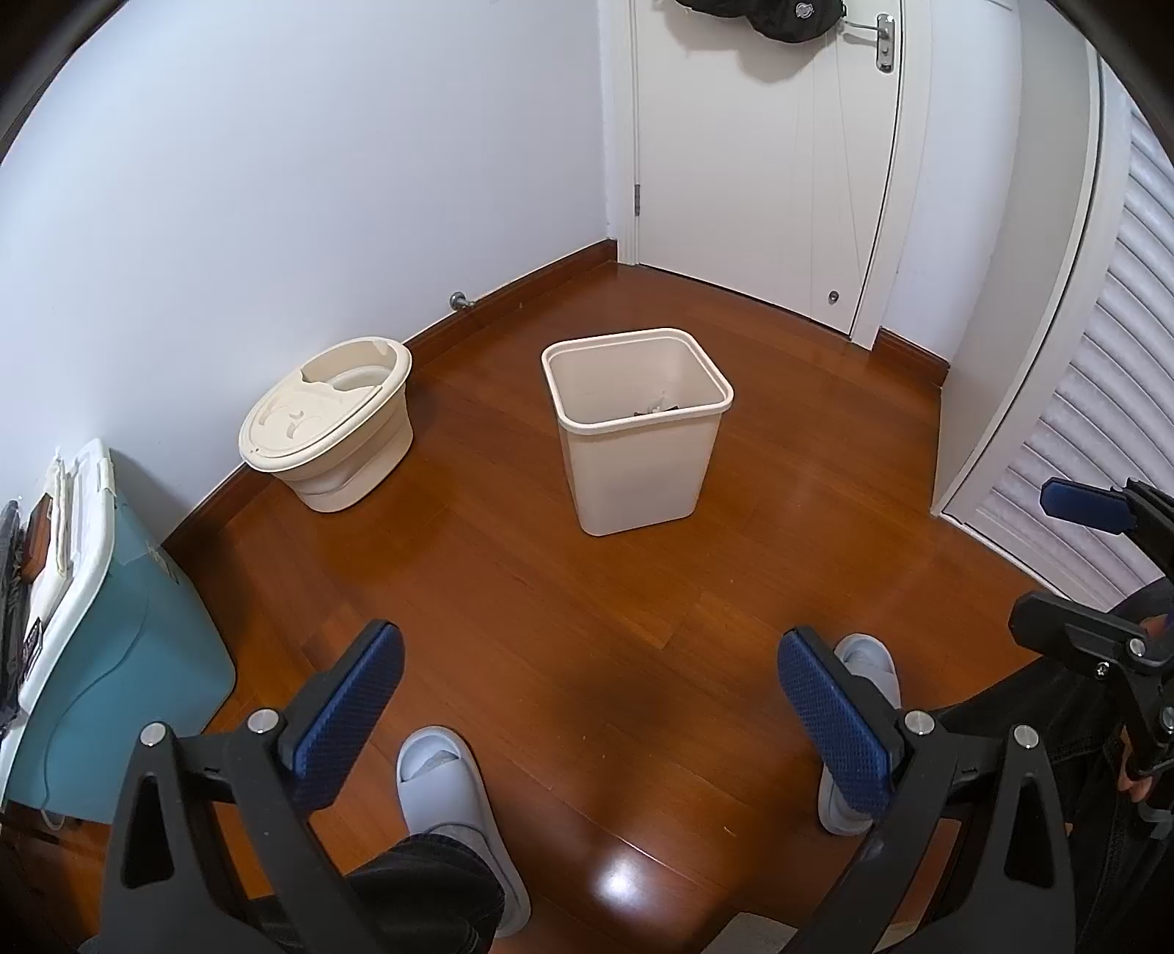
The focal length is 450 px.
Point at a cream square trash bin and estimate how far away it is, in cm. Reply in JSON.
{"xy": [630, 478], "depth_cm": 63.0}
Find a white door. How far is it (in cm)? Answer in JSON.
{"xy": [771, 147], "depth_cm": 88.5}
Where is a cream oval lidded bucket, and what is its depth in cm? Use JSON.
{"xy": [330, 434], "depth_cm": 64.3}
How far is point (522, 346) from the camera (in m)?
1.113
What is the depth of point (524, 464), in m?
0.847
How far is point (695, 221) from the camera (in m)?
1.213
